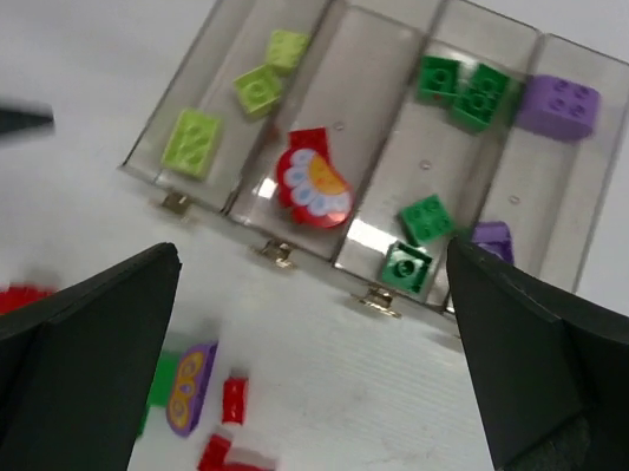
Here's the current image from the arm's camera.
Which side of the green brick at pixel (190,149) would you tap to send it away from the middle of the picture, right or left?
Answer: Right
When a scanner sweeps this picture from top to bottom, does it reach the red lego at pixel (235,387) later than the purple brick at pixel (559,108)?
Answer: Yes
If this photo were rotated a quarter turn anticlockwise, which part would the purple brick at pixel (559,108) end up in, top or bottom?
Answer: Top
To drag the purple brick at pixel (559,108) away from the red lego at pixel (235,387), should I pull it rightward in the picture?
Answer: Yes
